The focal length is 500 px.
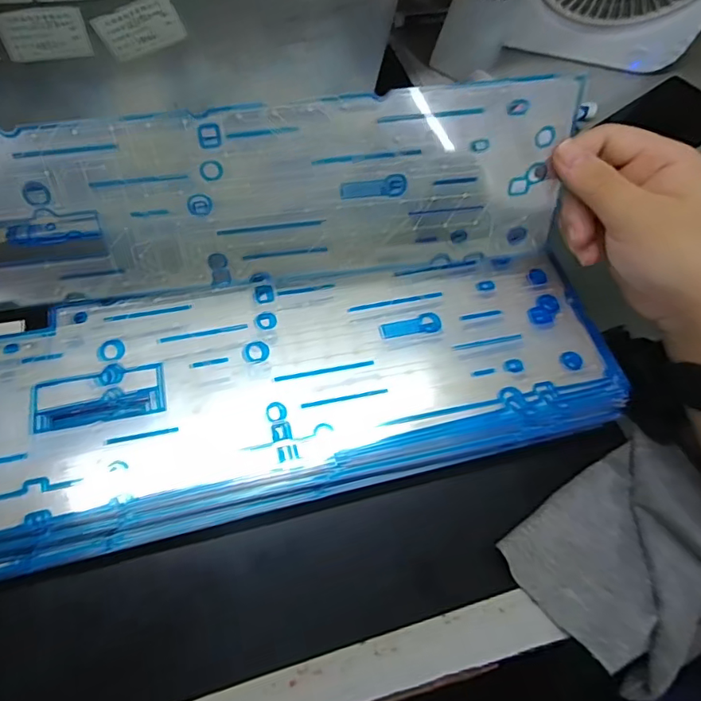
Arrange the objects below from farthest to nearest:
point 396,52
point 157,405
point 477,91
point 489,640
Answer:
point 396,52, point 489,640, point 157,405, point 477,91

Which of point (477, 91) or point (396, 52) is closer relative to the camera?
point (477, 91)

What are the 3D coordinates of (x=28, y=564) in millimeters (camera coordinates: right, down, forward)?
(-172, 113, 258)

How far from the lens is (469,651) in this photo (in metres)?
0.309

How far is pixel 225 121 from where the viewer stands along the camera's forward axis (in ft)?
0.790

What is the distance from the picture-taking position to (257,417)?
292 mm

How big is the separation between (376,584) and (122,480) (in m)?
0.158

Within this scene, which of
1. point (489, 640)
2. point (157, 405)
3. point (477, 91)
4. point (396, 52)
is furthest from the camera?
point (396, 52)

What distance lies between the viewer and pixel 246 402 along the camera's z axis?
29.4 cm

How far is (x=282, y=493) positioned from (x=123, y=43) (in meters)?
0.338

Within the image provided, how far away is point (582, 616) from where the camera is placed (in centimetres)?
32.3

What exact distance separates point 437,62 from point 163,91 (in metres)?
0.272

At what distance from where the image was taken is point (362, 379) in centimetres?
31.1

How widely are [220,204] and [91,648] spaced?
0.258 meters

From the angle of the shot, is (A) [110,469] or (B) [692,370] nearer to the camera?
(A) [110,469]

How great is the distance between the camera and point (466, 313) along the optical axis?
34.1 centimetres

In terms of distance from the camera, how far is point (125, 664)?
0.913 feet

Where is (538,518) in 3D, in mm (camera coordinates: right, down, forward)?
(110, 99, 338)

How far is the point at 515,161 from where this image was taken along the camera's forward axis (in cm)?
29.2

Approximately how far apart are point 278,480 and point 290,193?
0.162 metres

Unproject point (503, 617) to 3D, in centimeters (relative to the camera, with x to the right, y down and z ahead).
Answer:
(8.3, 14.8, 32.0)

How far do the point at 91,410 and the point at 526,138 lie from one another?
0.965ft

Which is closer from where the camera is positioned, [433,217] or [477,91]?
[477,91]
